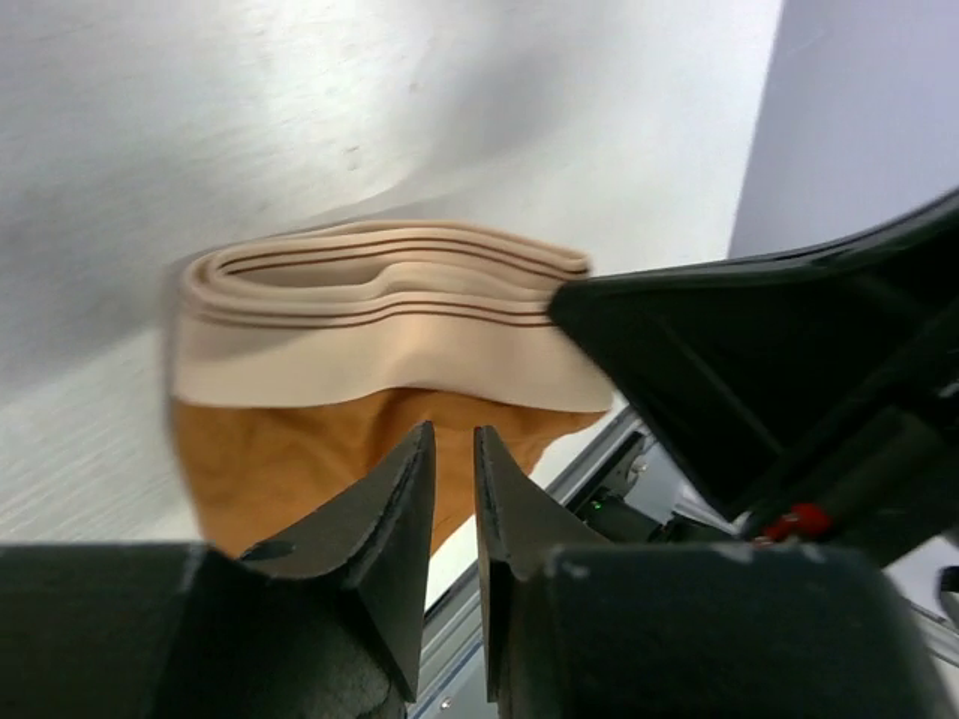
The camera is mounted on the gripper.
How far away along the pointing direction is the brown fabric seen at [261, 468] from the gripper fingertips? 1.8 centimeters more.
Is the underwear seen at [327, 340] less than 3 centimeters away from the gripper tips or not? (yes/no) No
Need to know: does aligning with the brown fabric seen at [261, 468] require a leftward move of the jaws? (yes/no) Yes
